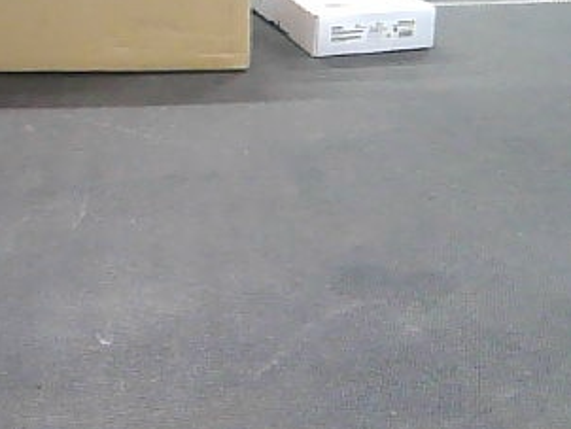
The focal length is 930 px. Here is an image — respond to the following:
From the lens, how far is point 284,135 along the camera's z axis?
2.618ft

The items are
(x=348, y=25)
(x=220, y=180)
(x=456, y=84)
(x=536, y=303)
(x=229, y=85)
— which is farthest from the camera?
(x=348, y=25)

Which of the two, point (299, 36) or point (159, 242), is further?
point (299, 36)

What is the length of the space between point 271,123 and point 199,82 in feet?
0.256

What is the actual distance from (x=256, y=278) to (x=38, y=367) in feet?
0.471

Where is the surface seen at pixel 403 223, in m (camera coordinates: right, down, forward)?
(0.076, 0.006, 0.610)

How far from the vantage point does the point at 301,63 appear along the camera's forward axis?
3.339ft

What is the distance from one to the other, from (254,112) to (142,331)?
1.332ft

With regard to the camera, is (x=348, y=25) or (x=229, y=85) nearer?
(x=229, y=85)

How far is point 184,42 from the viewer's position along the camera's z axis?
0.805m

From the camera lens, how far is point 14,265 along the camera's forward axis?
0.549 m

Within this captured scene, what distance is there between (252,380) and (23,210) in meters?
0.175

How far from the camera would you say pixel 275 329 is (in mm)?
478

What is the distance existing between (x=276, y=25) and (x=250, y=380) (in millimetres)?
687

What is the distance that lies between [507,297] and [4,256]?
0.976ft

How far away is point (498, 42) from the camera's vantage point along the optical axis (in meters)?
1.098

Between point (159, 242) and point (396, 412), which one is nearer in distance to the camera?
point (396, 412)

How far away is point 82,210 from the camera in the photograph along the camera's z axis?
2.115 ft

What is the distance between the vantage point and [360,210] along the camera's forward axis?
2.074 feet

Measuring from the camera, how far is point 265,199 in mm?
657

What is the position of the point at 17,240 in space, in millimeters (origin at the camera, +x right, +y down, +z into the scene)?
(-171, 17, 587)

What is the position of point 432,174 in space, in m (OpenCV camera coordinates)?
(0.107, -0.029, 0.697)

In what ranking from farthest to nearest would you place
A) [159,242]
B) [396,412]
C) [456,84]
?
[456,84]
[159,242]
[396,412]
